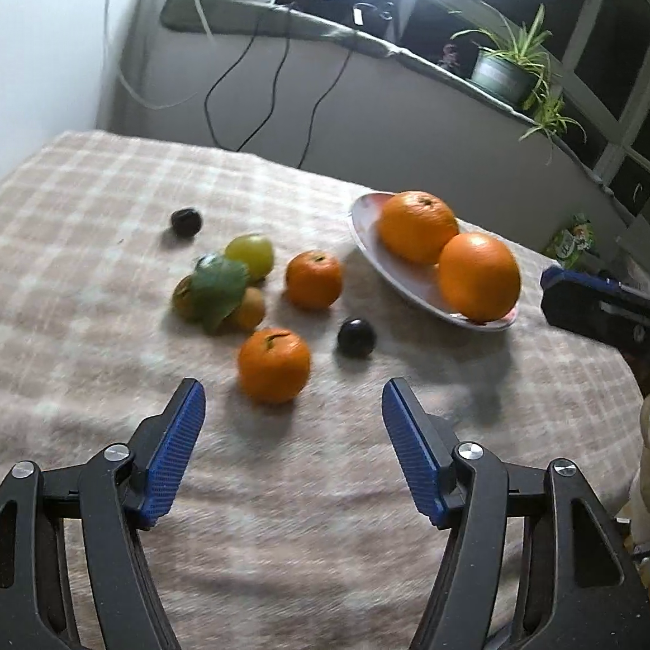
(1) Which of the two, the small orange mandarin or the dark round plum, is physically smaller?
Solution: The dark round plum
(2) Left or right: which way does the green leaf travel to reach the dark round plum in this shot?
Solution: Right
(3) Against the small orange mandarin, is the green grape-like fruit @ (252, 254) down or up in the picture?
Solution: Up
